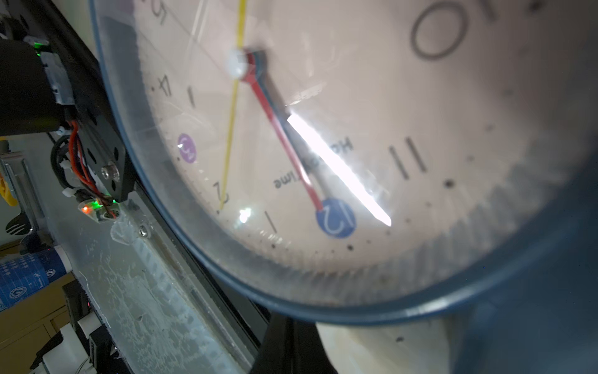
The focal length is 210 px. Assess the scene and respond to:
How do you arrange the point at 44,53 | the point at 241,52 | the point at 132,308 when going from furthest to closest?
the point at 132,308
the point at 44,53
the point at 241,52

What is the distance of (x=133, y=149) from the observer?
0.079m

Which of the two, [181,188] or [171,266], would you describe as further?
[171,266]

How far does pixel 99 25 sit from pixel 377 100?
9.2 cm

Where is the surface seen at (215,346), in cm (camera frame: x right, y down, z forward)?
(-6.1, 12.4, 16.8)

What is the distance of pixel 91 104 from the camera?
153mm

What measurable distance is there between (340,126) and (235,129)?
32 millimetres

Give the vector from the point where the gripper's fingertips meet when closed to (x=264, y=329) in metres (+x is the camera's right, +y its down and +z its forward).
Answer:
(-0.017, 0.036, 0.034)

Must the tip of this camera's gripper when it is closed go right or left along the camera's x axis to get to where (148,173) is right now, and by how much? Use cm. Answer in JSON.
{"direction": "left", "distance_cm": 5.4}

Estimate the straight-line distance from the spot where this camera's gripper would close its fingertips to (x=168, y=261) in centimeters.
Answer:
13.1

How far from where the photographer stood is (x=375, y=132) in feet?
0.145

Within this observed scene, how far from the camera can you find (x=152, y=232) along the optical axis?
17.2 centimetres

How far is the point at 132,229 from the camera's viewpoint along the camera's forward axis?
189mm

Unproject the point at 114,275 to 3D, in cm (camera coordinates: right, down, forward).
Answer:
(-23.6, 11.9, 27.8)

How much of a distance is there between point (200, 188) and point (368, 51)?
0.066m

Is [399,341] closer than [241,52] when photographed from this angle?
No

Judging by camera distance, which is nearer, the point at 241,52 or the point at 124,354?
the point at 241,52

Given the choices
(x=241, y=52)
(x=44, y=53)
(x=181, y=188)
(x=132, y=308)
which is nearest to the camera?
(x=241, y=52)

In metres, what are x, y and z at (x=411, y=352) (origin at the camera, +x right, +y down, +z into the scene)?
(0.048, 0.065, 0.084)

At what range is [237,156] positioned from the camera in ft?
0.213

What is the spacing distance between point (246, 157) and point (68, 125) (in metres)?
0.202

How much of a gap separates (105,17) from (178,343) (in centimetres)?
25.6

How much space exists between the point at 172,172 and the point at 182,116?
0.070ft

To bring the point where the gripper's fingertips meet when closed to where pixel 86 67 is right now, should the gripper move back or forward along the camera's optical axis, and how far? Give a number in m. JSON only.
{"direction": "forward", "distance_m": 0.060}

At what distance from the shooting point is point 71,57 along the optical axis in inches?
6.10

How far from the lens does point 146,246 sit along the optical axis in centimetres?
18.5

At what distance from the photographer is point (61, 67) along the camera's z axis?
156 millimetres
